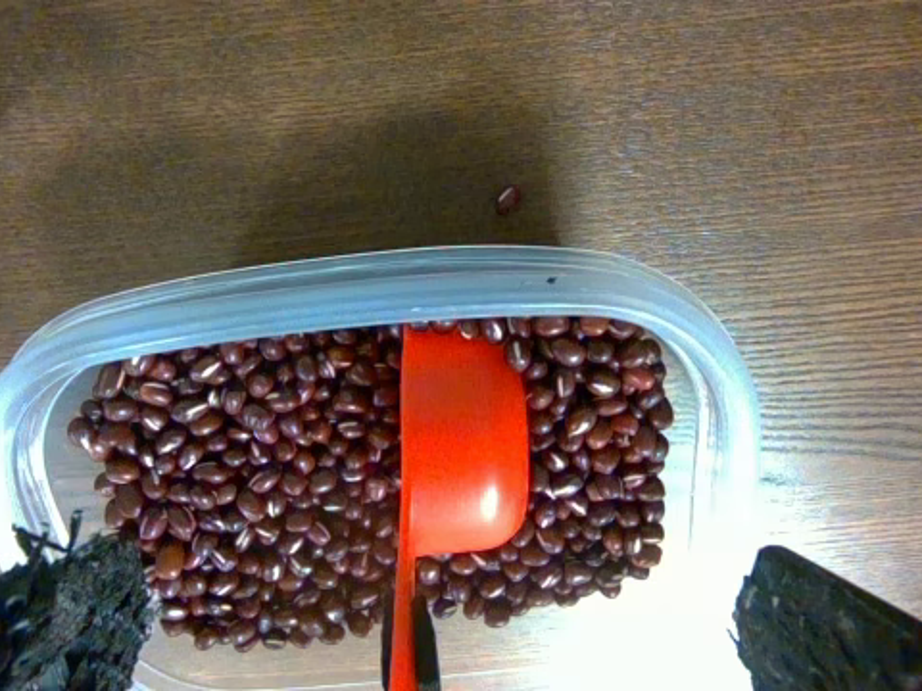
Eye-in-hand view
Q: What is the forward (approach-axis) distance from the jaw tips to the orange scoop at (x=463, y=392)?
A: approximately 4.9 centimeters
